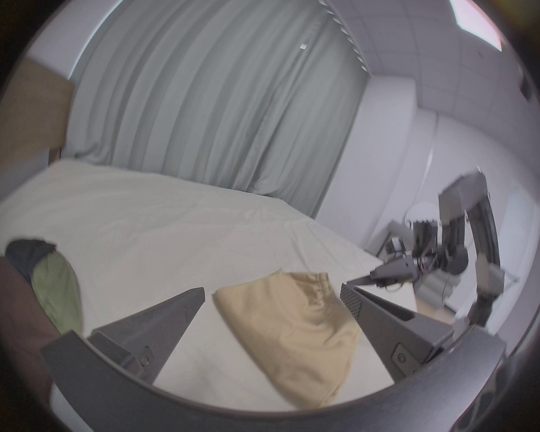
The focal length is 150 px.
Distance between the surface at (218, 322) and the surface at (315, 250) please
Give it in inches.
20.8 in
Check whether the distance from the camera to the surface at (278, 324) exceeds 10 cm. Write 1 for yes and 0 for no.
1
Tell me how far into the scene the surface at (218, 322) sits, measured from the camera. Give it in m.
0.208 m
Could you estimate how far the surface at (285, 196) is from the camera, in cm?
170.8 cm
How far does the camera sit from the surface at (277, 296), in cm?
27.1 cm
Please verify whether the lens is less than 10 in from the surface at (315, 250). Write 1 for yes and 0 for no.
0
